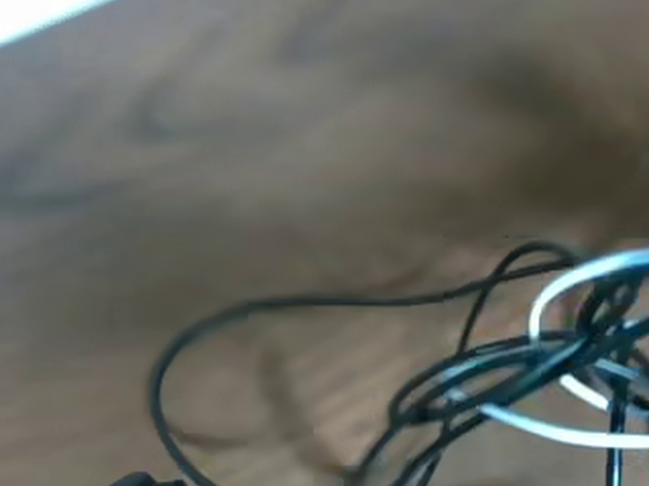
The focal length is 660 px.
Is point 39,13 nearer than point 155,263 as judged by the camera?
No

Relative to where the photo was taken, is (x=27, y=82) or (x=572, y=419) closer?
(x=572, y=419)

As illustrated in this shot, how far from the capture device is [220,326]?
1.250 feet

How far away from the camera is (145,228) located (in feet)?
1.334

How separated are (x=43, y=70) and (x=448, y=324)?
0.297m

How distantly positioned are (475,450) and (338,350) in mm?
93

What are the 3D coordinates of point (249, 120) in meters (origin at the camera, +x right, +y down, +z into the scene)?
(-0.045, -0.077, 0.439)

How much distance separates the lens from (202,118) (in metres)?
0.439

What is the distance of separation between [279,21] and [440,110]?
12.7 cm

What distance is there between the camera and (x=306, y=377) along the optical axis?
1.205ft

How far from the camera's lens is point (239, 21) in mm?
472

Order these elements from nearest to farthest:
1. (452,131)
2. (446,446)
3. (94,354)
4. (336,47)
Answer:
(446,446), (94,354), (452,131), (336,47)

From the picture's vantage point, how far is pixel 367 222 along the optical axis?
1.335ft

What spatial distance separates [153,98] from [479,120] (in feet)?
0.683

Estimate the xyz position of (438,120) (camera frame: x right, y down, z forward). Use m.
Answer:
(0.077, -0.081, 0.440)

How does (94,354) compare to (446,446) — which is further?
(94,354)

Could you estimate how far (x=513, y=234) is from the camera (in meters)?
0.403

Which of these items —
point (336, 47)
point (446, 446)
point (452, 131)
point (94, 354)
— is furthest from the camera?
point (336, 47)

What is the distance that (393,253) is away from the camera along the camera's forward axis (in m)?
0.399

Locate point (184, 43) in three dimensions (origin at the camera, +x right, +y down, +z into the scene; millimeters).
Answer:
(-88, -130, 464)

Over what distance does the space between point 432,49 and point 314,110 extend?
98 millimetres

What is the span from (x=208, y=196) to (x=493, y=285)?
0.586 ft

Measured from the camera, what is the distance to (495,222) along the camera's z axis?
406 millimetres
